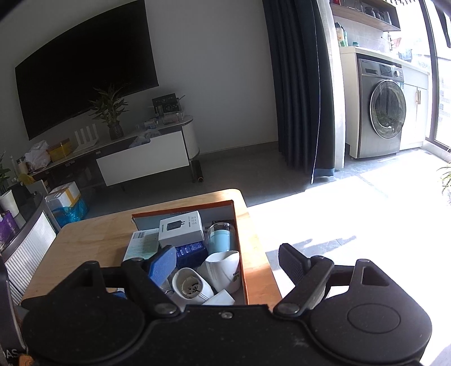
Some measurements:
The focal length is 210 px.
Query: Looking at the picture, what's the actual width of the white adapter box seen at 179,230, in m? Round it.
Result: 0.08 m
